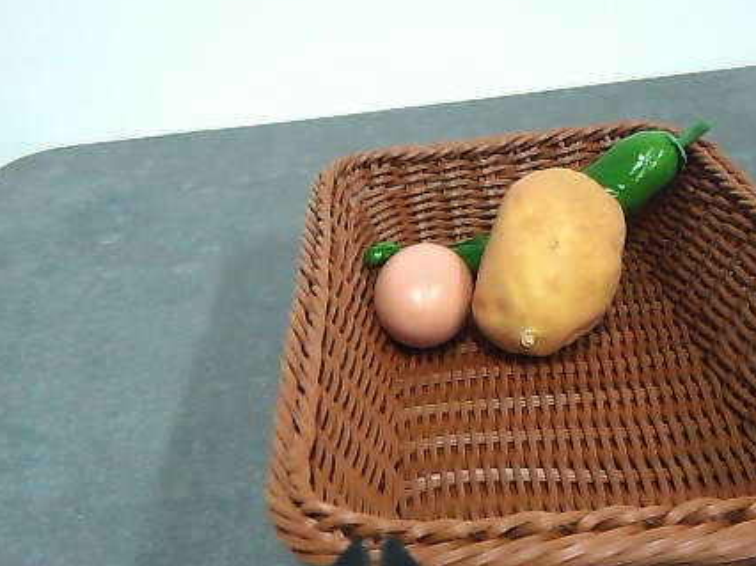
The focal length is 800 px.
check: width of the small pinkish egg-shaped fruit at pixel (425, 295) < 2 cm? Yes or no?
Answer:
No.
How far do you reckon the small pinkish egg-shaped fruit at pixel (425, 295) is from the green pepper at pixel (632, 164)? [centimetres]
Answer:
Roughly 13.2 cm.
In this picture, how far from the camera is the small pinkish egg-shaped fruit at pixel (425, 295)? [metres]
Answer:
Roughly 0.336 m.
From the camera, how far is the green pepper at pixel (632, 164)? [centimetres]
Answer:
Roughly 38.6 cm.
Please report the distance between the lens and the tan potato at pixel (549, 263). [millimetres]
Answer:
Roughly 310 mm.
